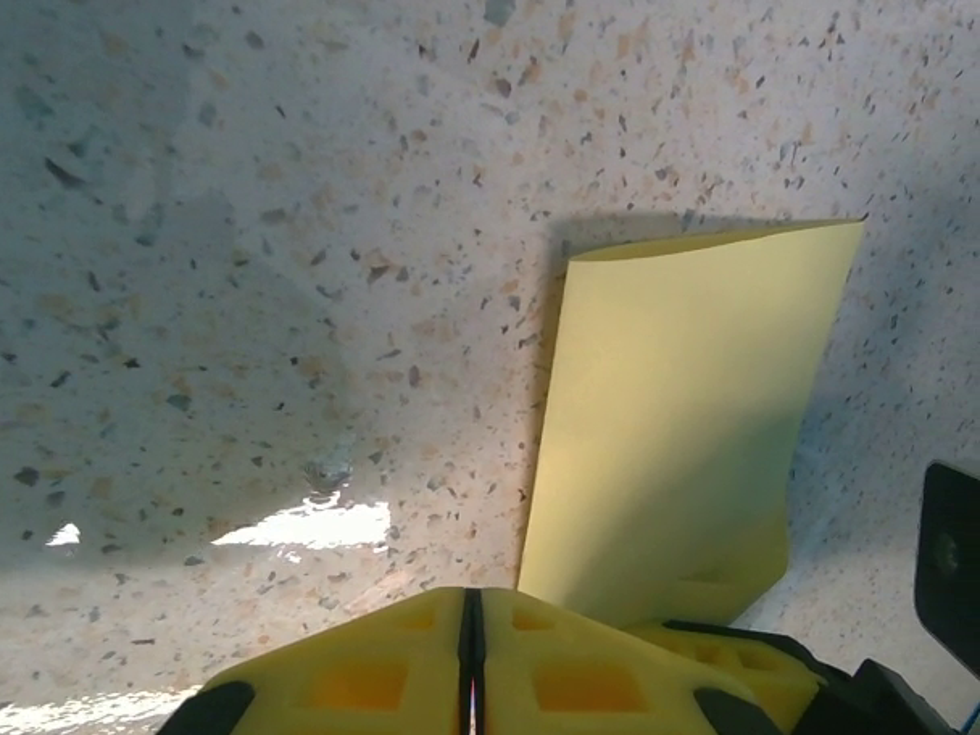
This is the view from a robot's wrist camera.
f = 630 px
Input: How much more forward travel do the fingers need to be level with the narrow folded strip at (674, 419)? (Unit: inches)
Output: Close to 2.2 in.
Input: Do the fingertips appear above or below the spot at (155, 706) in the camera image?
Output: The fingertips appear above the spot at (155, 706) in the camera image.
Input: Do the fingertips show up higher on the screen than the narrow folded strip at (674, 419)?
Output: No.
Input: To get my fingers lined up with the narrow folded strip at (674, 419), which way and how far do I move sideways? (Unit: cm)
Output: That's 4.5 cm right.
